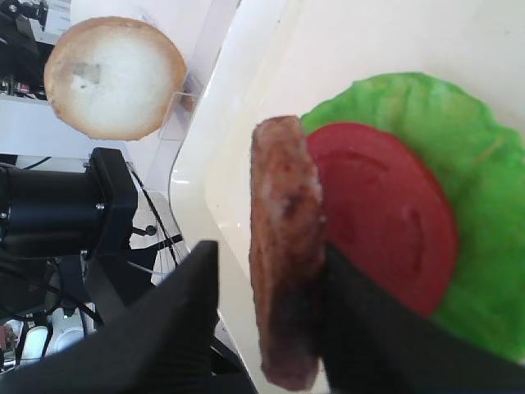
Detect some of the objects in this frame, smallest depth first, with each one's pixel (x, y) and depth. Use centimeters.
green lettuce leaf: [478, 162], 12.7 cm
red tomato slice: [429, 228], 12.9 cm
white tray: [278, 57], 23.9 cm

